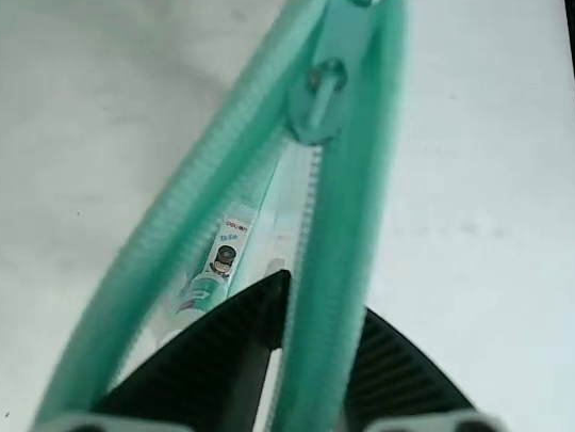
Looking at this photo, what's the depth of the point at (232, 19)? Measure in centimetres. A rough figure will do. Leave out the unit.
25
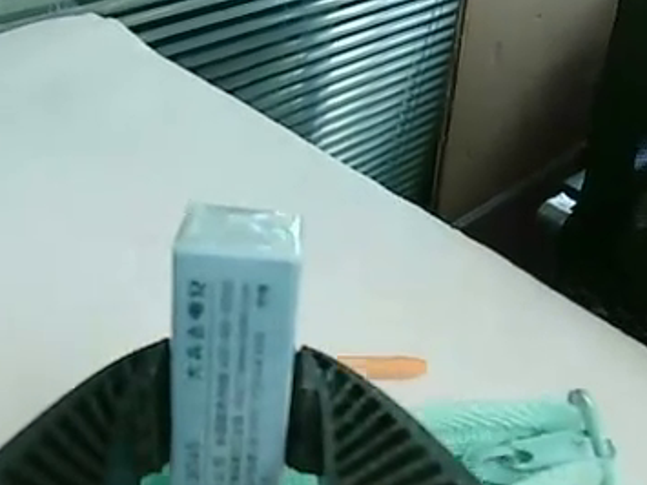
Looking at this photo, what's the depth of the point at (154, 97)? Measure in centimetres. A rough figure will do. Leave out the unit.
63
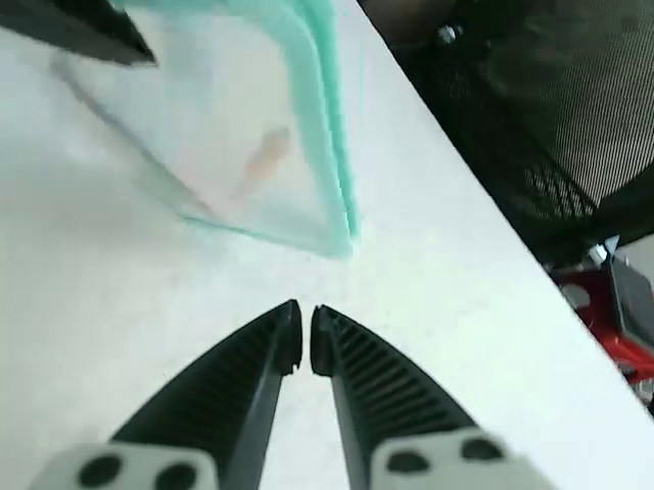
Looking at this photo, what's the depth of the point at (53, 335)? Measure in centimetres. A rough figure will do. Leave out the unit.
25
